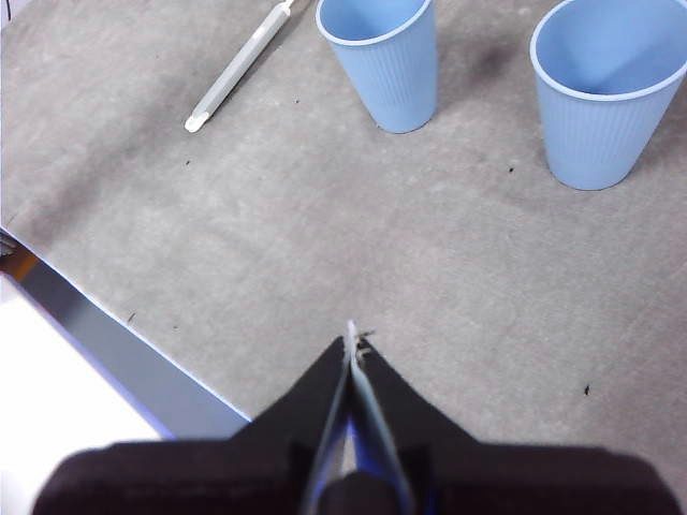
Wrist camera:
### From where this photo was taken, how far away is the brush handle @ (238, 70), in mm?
495

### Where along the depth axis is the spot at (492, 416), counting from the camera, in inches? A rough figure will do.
12

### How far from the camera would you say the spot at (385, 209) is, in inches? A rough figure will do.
15

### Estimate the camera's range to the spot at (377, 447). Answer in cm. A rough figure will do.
9

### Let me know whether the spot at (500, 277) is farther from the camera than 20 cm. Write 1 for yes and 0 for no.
1

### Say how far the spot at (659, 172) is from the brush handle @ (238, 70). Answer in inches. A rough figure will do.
15

